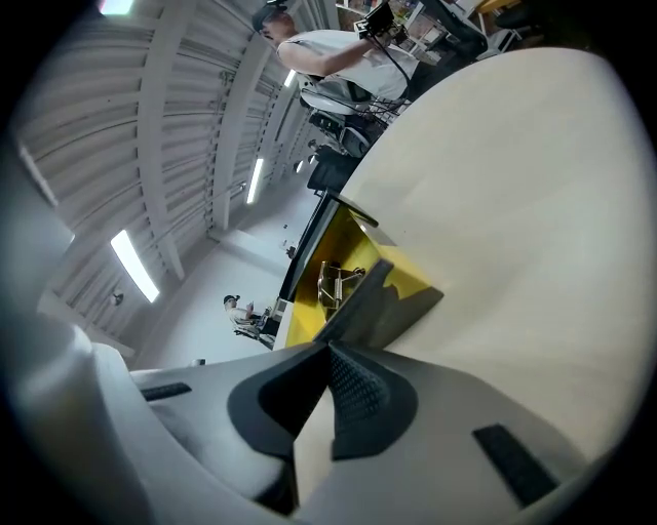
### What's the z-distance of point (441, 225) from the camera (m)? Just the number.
0.105

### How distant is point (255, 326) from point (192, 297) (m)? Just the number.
1.489

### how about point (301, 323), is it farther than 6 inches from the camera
yes

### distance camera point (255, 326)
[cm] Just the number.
217.7

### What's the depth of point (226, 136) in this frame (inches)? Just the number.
74.5

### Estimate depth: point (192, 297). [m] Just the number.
2.341

